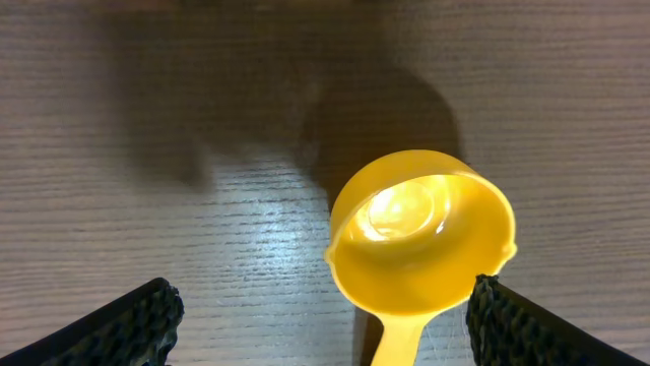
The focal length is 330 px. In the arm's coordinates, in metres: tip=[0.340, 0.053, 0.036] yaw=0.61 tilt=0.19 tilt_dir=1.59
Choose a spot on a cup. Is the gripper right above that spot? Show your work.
Cup: at (421, 239)
Spot straight below the gripper: (313, 229)
Error right in the picture: about 0.047 m
Error up in the picture: about -0.005 m
Picture right, in the arm's axes = (cos(yaw), sin(yaw)) = (cos(0.61), sin(0.61)) = (0.820, 0.573)
Picture up, in the arm's axes = (-sin(yaw), cos(yaw)) = (-0.573, 0.820)
Move = error right * picture right + error up * picture up = 0.047 * (0.820, 0.573) + (-0.005) * (-0.573, 0.820) = (0.041, 0.023) m
Target = tip + move = (0.340, 0.053) + (0.041, 0.023) = (0.381, 0.076) m
Distance to move = sqrt(0.041^2 + 0.023^2) = 0.047 m
Lined up (within 0.02 m)? 0.047 >= 0.02, so no
